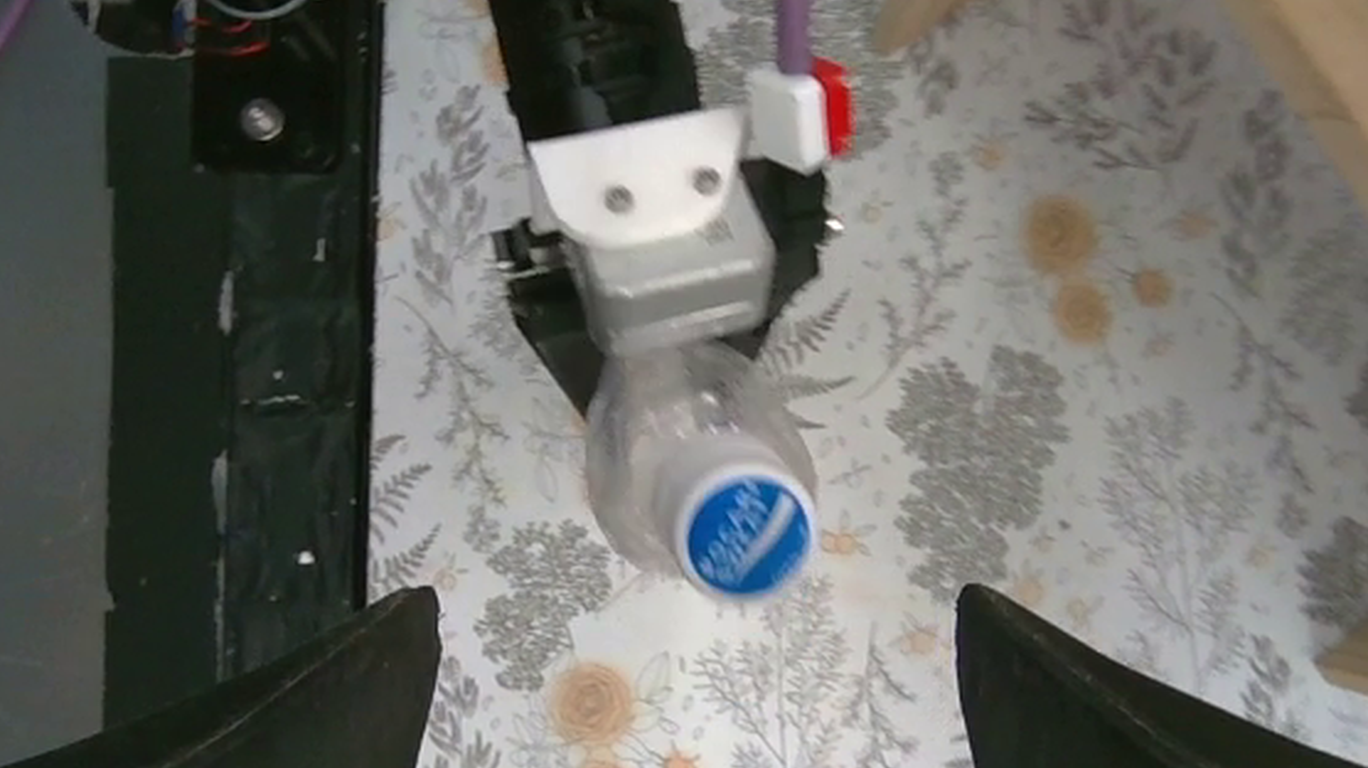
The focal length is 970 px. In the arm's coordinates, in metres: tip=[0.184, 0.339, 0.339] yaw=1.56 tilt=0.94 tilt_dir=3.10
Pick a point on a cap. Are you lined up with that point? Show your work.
Cap: pixel (749, 528)
Spot straight below the gripper: (687, 596)
Error right in the picture ≈ 0.012 m
Error up in the picture ≈ 0.013 m
Picture right, in the arm's axes = (cos(yaw), sin(yaw)) = (cos(1.56), sin(1.56)) = (0.011, 1.000)
Picture up, in the arm's axes = (-sin(yaw), cos(yaw)) = (-1.000, 0.011)
Move = error right * picture right + error up * picture up = 0.012 * (0.011, 1.000) + 0.013 * (-1.000, 0.011) = (-0.013, 0.012) m
Target = tip + move = (0.184, 0.339) + (-0.013, 0.012) = (0.171, 0.351) m
Length of the move = sqrt((-0.013)^2 + 0.012^2) = 0.018 m
Lined up (within 0.02 m)? 0.018 < 0.02, so yes
